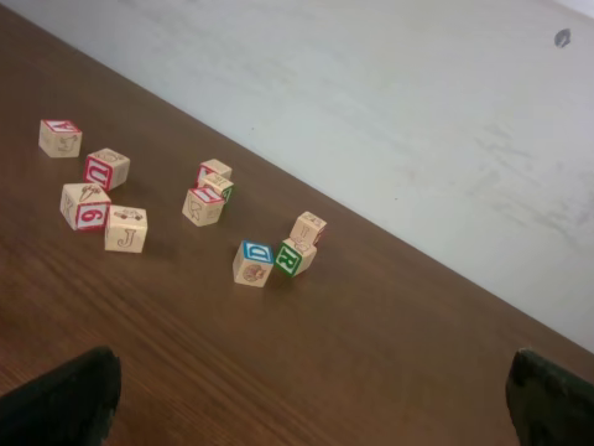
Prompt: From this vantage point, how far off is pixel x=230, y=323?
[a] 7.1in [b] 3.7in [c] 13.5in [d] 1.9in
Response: [c]

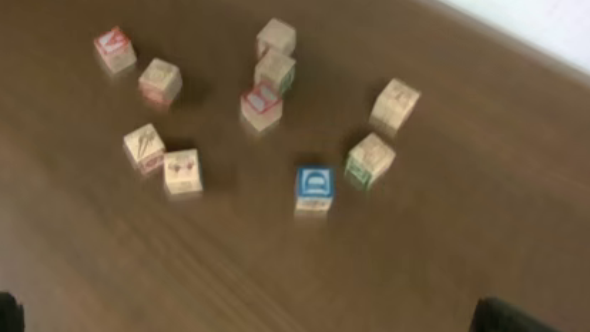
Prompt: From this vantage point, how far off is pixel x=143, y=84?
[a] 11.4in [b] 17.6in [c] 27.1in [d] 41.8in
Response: [b]

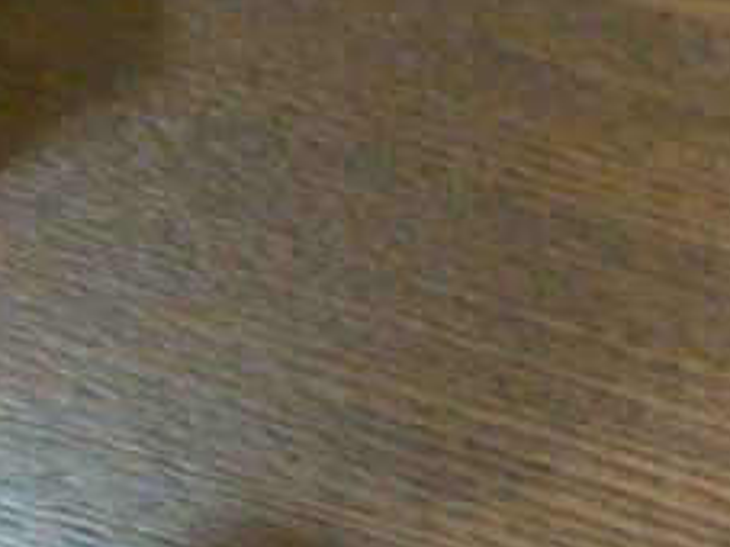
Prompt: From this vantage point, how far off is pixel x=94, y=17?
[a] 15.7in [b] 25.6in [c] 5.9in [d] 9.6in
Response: [c]

